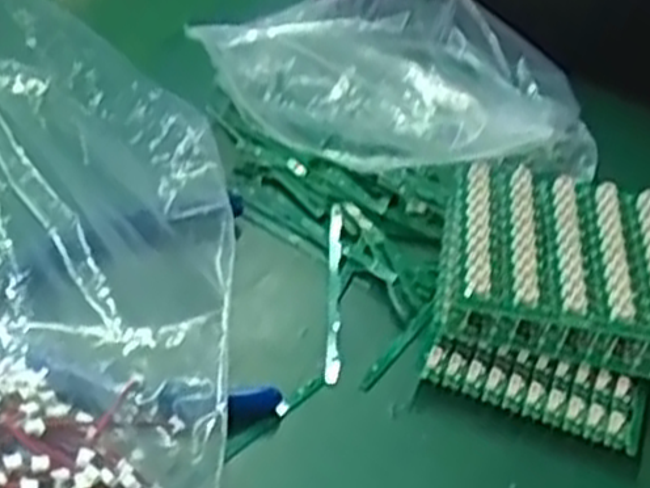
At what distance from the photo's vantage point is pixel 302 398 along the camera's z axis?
14.02 inches

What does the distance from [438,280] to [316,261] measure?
5.5 cm

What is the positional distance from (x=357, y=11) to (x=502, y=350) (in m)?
0.18

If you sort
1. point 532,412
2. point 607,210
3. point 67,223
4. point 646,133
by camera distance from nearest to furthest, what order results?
point 67,223, point 532,412, point 607,210, point 646,133

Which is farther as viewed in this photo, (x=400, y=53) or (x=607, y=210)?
(x=400, y=53)

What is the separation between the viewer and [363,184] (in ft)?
1.46

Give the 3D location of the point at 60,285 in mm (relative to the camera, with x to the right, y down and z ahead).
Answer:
(-80, 13, 311)

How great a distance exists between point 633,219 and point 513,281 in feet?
0.23

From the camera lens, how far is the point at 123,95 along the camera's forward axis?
35.7cm

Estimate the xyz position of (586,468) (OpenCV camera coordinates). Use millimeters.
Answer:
(93, 80, 352)

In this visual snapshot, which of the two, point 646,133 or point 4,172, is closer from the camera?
point 4,172

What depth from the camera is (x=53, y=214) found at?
317 millimetres

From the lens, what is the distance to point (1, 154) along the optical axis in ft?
1.05

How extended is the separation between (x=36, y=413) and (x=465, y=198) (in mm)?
190

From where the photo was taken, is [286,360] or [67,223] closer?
[67,223]

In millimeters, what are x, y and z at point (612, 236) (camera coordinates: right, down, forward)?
(114, -3, 392)

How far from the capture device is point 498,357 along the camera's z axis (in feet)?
1.20

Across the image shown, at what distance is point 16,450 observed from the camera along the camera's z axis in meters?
0.28

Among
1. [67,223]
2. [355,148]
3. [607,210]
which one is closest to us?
[67,223]

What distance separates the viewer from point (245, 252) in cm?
40.9

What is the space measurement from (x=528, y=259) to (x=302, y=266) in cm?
9.2

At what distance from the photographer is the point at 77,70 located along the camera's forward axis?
1.132 feet

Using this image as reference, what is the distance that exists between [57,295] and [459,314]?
5.56 inches
